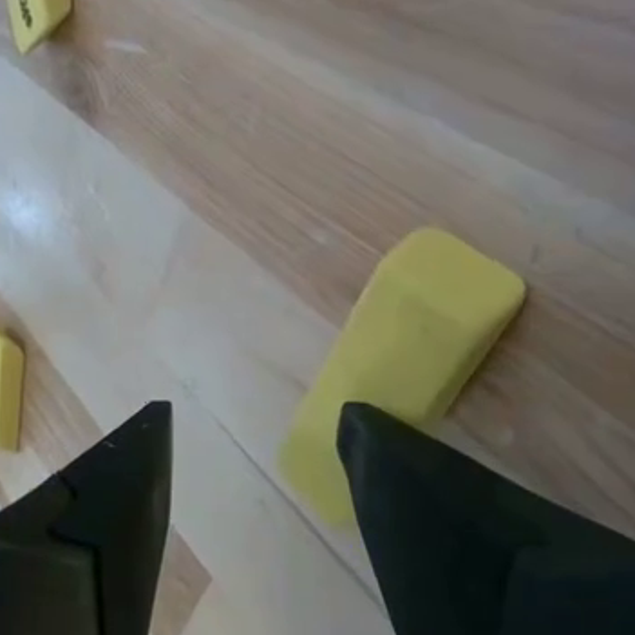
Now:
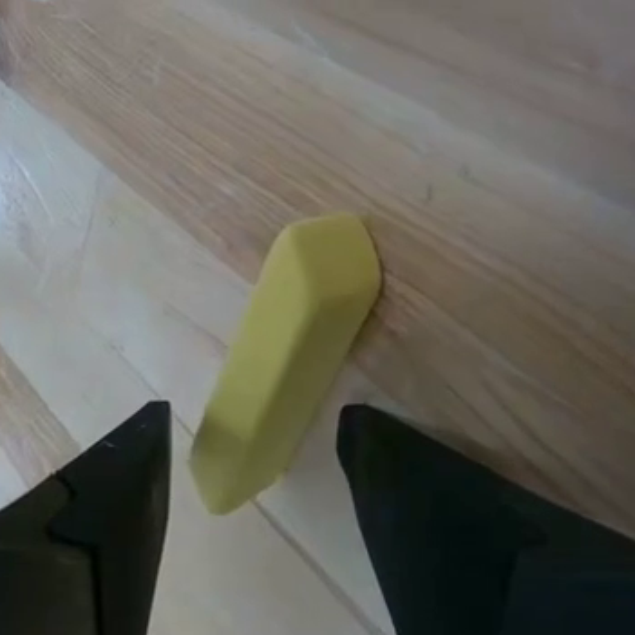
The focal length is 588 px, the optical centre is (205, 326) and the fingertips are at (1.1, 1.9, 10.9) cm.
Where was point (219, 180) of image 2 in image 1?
[313, 228]
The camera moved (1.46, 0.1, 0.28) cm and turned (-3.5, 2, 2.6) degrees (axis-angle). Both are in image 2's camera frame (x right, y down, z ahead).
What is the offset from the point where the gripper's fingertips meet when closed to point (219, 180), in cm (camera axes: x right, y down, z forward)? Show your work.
In image 1: (313, 228)
Lens distortion: small
With the camera's turn undone = (313, 228) rotated by (3.5, -2, -2.6) degrees = (288, 187)
Shift in x = 288 - 219 = 69 px
Pixels from centre = 288 - 205 = 83 px
Depth = (focal length × move right - pixels from centre × move ahead) / shift = (588 × 1.46 - 83 × 0.28) / 69 = (858.48 - 23.24) / 69 = 835.24 / 69 = 12.1 cm
Right of the camera = (x - centre x) × depth / focal length = (219 - 205) × 12.1 / 588 = 0.3 cm
Down from the camera = (y - centre y) × depth / focal length = (180 - 326) × 12.1 / 588 = -3.0 cm
From the fingertips = (right, down, depth) - fingertips = (0.3, -3.0, 12.1) - (1.1, 1.9, 10.9) = (-0.8, -4.9, 1.2) cm
Would closing now pinch that exact spot? no
